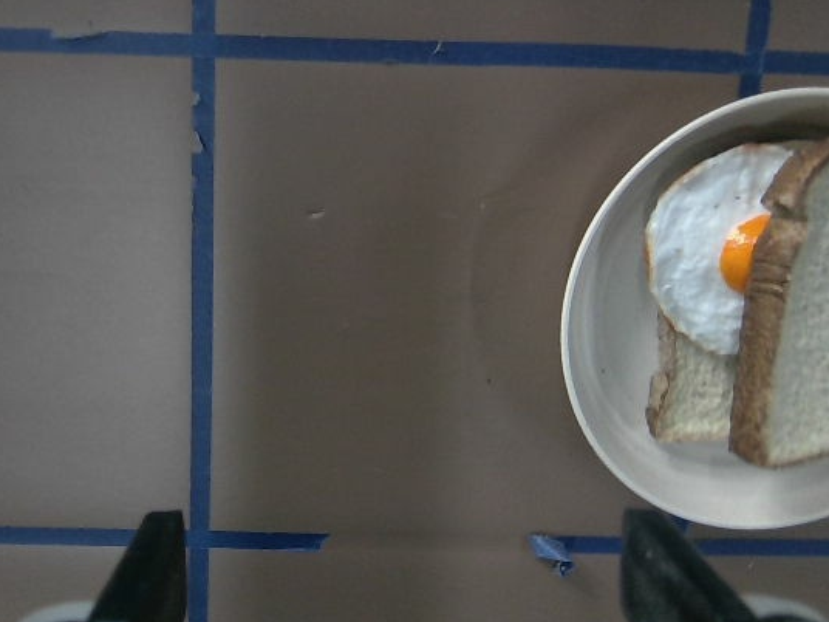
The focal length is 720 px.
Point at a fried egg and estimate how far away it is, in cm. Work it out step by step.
Position in the image: (706, 222)
Edge pixels: (680, 330), (727, 151)
Apparent size = √((727 - 680)² + (330 - 151)²) = 185 px
Actual size ≈ 8.0 cm
Depth = focal length × actual size / apparent size = 720 × 8.0 / 185 = 31.1 cm
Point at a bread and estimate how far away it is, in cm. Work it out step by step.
Position in the image: (781, 395)
Edge pixels: (781, 170), (781, 464)
Apparent size = 464 - 170 = 294 px
Actual size ≈ 12.5 cm
Depth = focal length × actual size / apparent size = 720 × 12.5 / 294 = 30.6 cm
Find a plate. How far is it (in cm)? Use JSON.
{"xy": [699, 483], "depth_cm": 34.5}
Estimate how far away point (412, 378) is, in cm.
34.2
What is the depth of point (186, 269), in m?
0.327
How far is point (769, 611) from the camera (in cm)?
37.8
